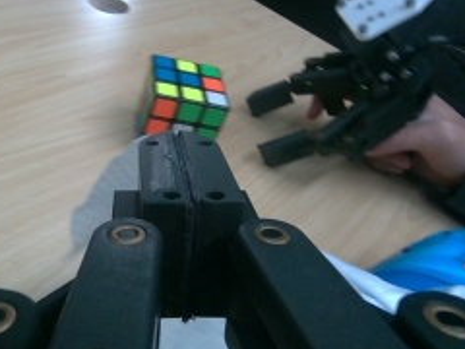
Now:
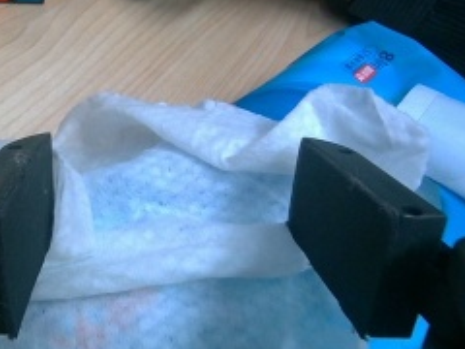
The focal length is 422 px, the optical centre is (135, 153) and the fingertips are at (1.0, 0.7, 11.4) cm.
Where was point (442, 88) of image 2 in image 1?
out of view
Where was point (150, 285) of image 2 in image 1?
out of view
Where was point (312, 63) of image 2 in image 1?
[431, 253]
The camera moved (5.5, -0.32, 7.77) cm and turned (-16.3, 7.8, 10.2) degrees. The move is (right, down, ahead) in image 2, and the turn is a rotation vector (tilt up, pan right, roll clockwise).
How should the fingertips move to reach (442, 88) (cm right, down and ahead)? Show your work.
Match in image 1: out of view, so can't triangulate
Depth by eye ≈ 16.0 cm
Right of the camera ≈ 11.8 cm
Down from the camera ≈ -2.5 cm
From the fingertips = (right, down, depth) - fingertips = (11.8, -2.5, 16.0) - (1.0, 0.7, 11.4) = (10.8, -3.2, 4.6) cm
Between the fingers? no
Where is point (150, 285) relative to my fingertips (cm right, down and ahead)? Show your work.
Match in image 1: out of view, so can't triangulate
Depth by eye ≈ 10.5 cm
Right of the camera = (x - centre x) * depth / focal length = (150 - 135) * 10.5 / 422 = 0.4 cm
Down from the camera = (y - centre y) * depth / focal length = (285 - 153) * 10.5 / 422 = 3.3 cm
From the fingertips = (right, down, depth) - fingertips = (0.4, 3.3, 10.5) - (1.0, 0.7, 11.4) = (-0.6, 2.6, -0.9) cm
Between the fingers? no
